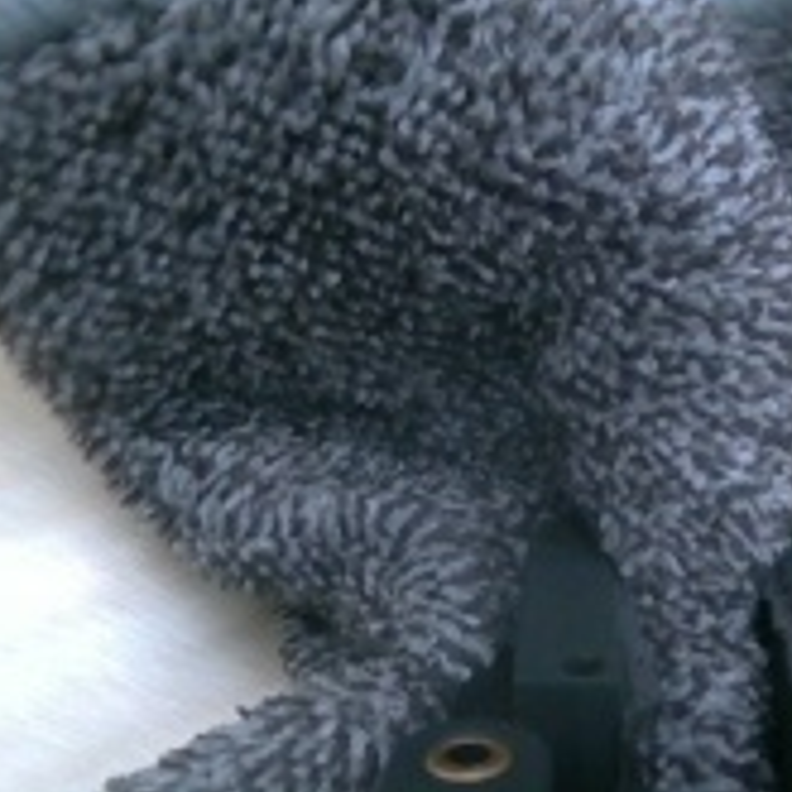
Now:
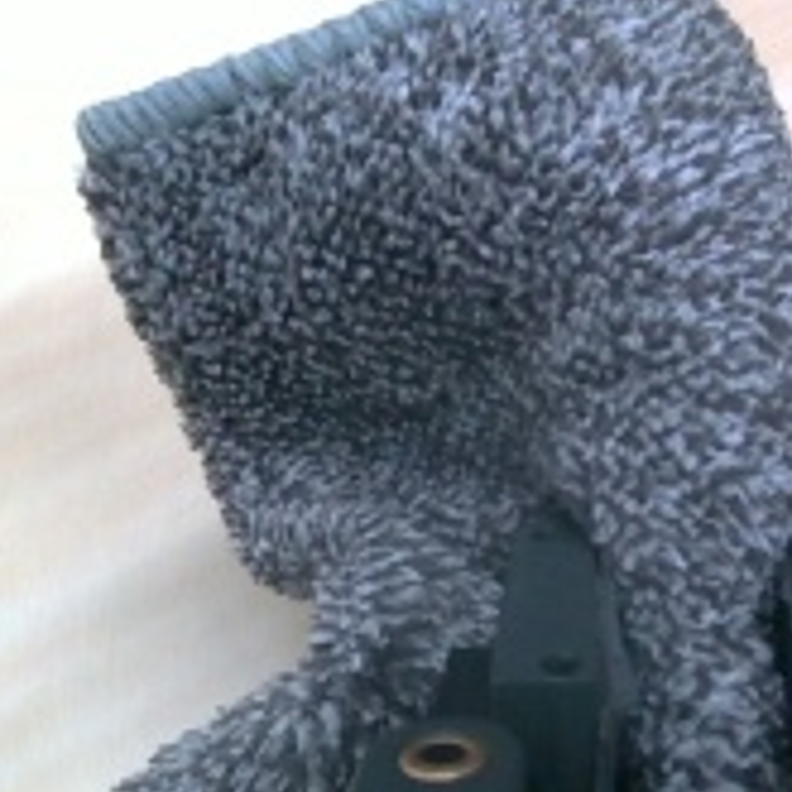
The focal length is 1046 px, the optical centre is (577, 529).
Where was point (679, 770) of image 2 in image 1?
moved
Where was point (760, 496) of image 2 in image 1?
moved
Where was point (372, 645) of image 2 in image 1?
moved
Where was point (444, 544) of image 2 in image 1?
moved
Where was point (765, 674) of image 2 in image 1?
moved
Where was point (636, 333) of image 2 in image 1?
moved
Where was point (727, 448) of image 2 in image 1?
moved
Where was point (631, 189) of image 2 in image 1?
moved
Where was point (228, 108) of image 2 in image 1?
moved
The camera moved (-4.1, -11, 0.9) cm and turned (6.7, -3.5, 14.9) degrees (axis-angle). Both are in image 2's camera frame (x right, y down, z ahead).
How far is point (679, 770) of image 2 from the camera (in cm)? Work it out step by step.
Match in image 1: it moved, so can't triangulate
Estimated depth ≈ 8.3 cm
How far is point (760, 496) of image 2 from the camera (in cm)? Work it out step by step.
Match in image 1: it moved, so can't triangulate
Estimated depth ≈ 9.3 cm
